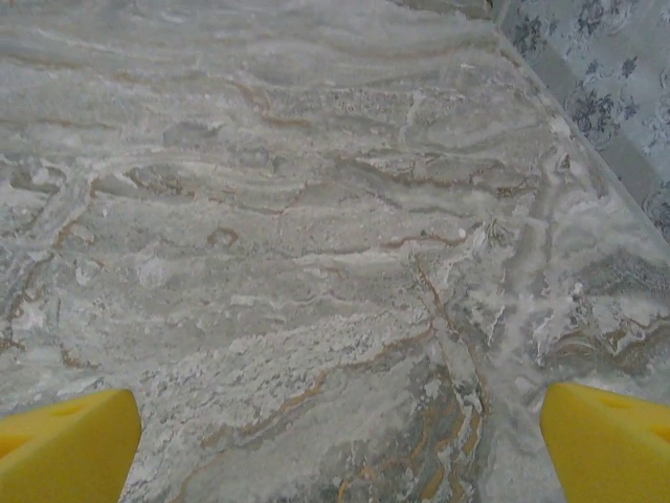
Prompt: The side wall @ (618, 93) and the spot at (354, 388): which of them is farther from the lens?
[A] the spot at (354, 388) [B] the side wall @ (618, 93)
Response: [B]

Prompt: The spot at (650, 424) and the spot at (63, 109): which of them is farther from the lens?
[A] the spot at (650, 424) [B] the spot at (63, 109)
Response: [B]

Prompt: The spot at (407, 162) and the spot at (305, 51): which of them is farther from the lens?
[A] the spot at (305, 51) [B] the spot at (407, 162)
Response: [A]

